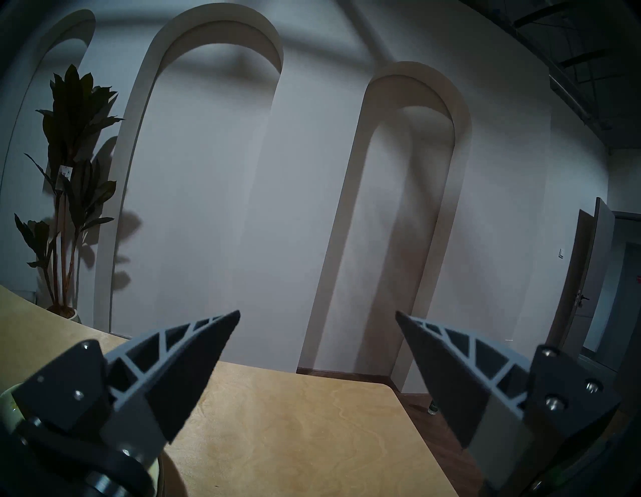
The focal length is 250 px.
Question: distance camera the surface at 556,196
[m]
Answer: 1.93 m

Question: Measure the straight-line distance from the surface at 538,295 to the surface at 381,80. [m]
Answer: 2.39 m

Question: Who's closer to the camera, the surface at 538,295 or the surface at 381,80?
Answer: the surface at 381,80

